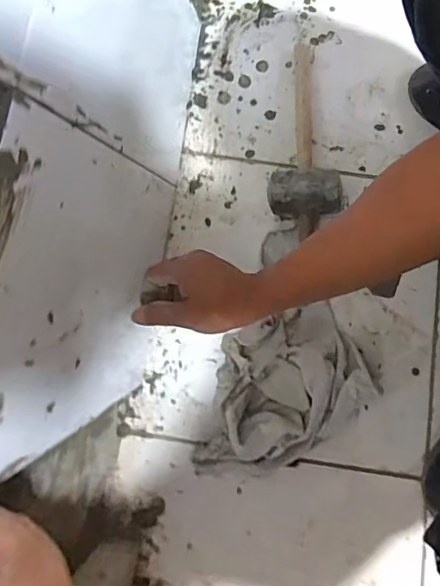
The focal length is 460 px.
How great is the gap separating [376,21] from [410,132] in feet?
0.597

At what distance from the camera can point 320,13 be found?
1.910ft

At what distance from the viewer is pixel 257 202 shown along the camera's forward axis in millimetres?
616

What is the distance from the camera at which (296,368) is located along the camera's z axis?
592 millimetres

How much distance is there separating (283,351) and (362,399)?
0.357 ft

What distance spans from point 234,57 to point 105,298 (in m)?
0.378

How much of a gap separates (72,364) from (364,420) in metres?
0.343

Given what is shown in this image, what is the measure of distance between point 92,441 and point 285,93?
0.478m

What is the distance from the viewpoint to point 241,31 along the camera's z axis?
606 mm

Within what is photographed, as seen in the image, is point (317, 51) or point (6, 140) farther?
point (317, 51)

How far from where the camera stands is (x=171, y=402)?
0.650 metres

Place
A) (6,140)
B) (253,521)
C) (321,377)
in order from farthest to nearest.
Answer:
(253,521), (321,377), (6,140)

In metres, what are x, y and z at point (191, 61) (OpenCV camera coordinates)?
(-0.042, -0.339, 0.620)

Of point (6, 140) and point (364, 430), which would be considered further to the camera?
point (364, 430)

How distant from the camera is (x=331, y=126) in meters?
0.587

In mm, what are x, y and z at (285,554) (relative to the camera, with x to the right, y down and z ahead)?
(89, 275, 633)

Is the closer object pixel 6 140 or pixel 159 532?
pixel 6 140

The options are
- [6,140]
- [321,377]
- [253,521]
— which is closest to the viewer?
[6,140]

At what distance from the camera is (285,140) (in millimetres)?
604

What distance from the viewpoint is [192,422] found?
0.646 metres

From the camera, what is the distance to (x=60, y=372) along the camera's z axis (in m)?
0.444

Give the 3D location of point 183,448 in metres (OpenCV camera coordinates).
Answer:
(-0.030, 0.166, 0.657)

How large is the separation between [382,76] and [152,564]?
659 millimetres
